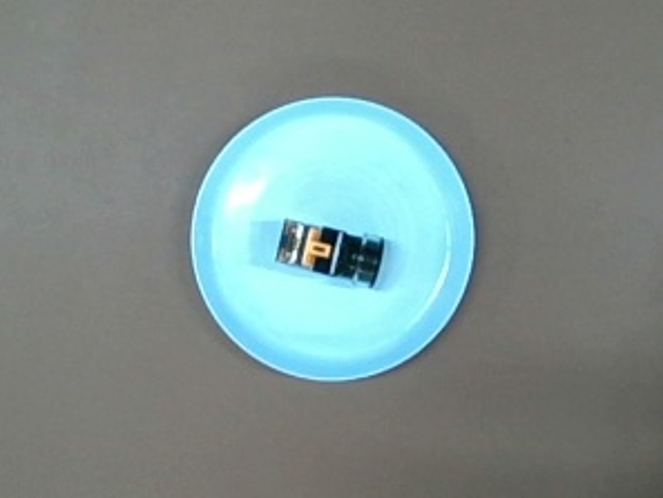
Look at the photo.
the surface at [148, 217] depth (from camera): 23 inches
sensor-to-surface at [585, 25] distance: 23 inches
depth reading for the surface at [456, 85]: 23 inches
the surface at [79, 202] camera range: 23 inches
the surface at [456, 85] distance from the surface at [79, 202]: 10 inches
viewer distance to the surface at [568, 108]: 23 inches
